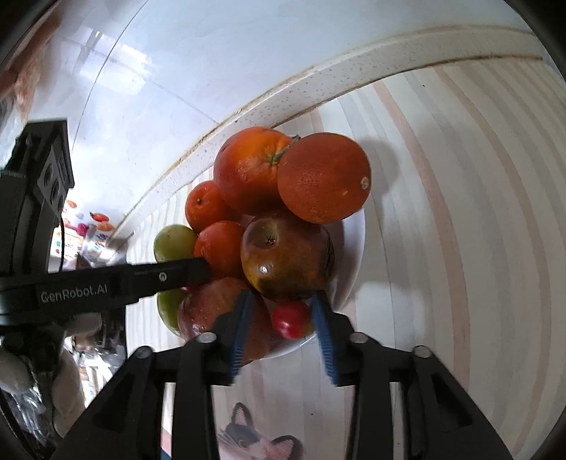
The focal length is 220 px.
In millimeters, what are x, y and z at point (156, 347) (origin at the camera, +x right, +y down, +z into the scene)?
(-212, 181, 295)

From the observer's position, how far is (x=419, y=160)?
0.453 feet

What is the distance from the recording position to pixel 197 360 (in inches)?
2.41

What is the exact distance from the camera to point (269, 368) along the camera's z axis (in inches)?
6.71

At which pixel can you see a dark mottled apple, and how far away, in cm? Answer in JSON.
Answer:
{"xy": [286, 254], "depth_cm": 11.6}

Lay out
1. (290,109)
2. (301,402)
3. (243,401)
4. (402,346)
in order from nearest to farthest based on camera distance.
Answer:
(402,346), (301,402), (243,401), (290,109)

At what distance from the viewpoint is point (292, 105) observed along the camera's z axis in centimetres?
21.2

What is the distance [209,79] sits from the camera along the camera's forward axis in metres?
0.176

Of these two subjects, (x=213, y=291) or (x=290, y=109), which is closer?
(x=213, y=291)

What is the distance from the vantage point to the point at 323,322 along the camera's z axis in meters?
0.087

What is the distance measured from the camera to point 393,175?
0.150 meters

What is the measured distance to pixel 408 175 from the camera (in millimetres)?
142

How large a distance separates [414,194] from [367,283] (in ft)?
0.244

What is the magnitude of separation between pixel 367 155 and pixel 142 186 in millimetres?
365

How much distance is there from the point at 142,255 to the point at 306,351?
40.3cm

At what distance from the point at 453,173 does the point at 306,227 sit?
12.2cm

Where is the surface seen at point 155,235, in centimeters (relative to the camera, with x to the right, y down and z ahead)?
(-24.4, -1.0, 37.4)

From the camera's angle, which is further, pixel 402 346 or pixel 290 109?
pixel 290 109
